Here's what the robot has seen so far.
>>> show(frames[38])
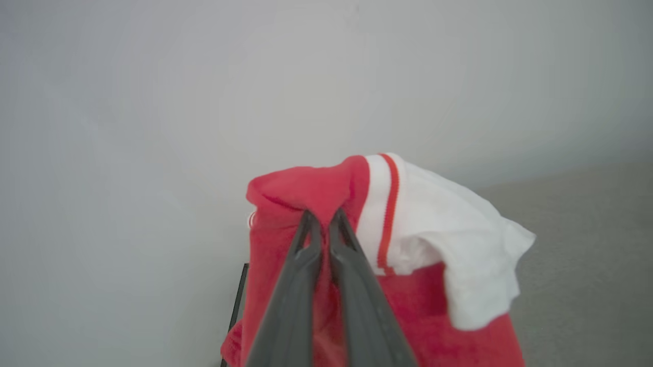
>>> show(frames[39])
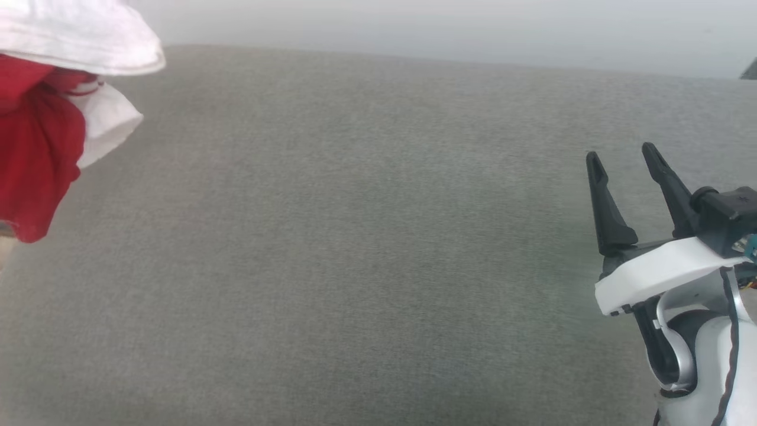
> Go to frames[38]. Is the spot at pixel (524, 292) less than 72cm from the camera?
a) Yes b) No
a) Yes
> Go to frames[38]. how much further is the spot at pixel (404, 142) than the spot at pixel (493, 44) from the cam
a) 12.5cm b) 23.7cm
a) 12.5cm
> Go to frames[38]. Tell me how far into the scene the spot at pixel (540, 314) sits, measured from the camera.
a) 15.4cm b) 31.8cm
b) 31.8cm
